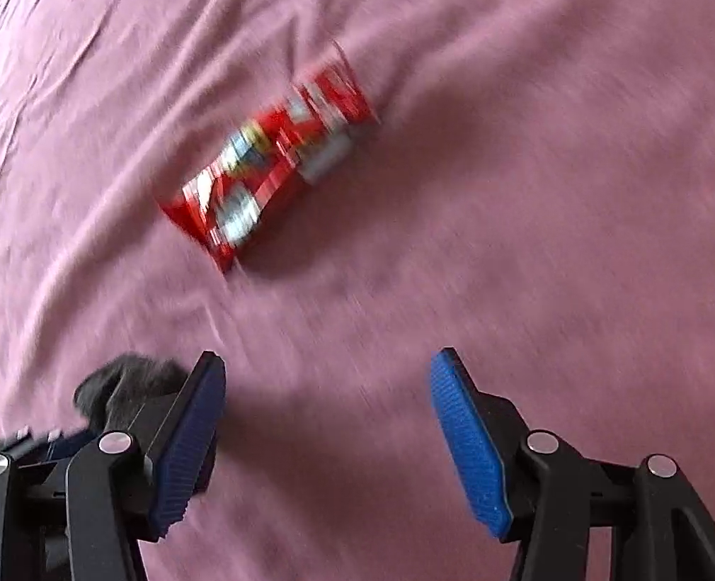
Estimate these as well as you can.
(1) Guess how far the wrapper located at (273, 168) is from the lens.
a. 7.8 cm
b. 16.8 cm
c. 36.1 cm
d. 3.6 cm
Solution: b
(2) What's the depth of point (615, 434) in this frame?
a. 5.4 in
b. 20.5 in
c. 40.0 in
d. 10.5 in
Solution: a
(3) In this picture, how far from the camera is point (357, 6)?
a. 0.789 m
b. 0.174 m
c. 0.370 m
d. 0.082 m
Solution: b
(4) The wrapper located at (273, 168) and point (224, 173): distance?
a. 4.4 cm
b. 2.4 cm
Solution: b
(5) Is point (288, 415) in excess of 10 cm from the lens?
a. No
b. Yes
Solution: b
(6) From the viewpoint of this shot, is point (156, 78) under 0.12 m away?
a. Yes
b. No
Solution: b
